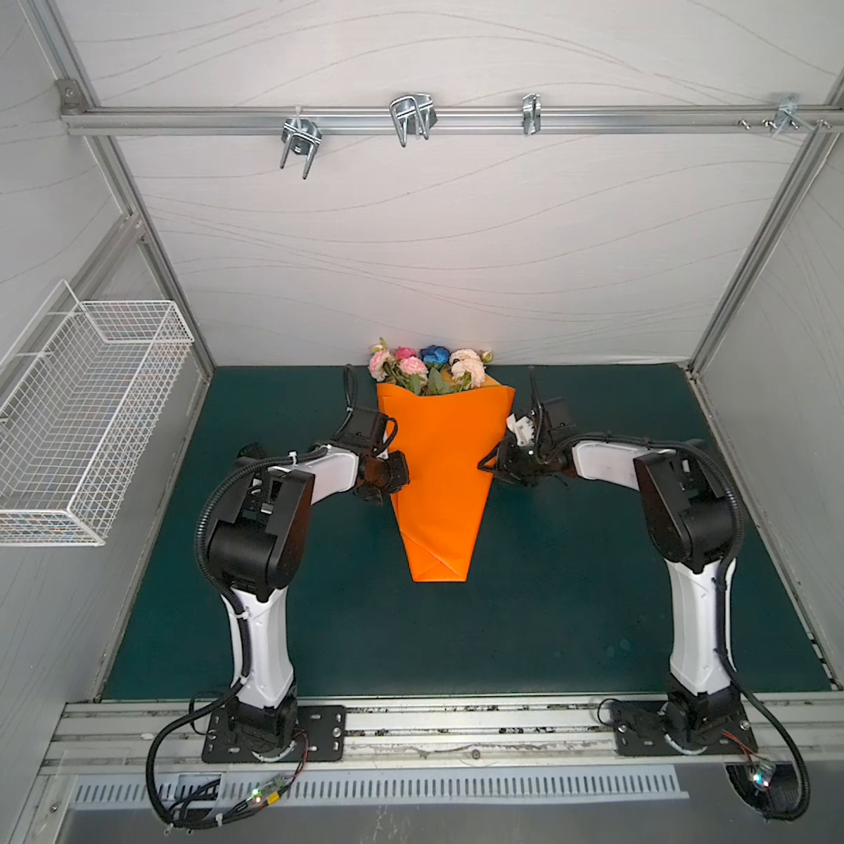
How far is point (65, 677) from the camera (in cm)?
77.6
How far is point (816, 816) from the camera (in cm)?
69.5
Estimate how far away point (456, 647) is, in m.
0.846
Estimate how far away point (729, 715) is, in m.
0.668
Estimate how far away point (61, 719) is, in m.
0.765
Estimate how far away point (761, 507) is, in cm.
105.8
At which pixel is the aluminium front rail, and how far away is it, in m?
(86, 734), 0.763 m
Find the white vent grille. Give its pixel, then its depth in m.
(266, 790), 0.694 m
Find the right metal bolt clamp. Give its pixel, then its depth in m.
(786, 113), 0.784 m
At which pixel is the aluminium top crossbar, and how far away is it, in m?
(78, 121), 0.791 m
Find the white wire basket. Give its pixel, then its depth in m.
(51, 449), 0.696 m
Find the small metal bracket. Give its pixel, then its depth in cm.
(531, 116), 80.4 cm
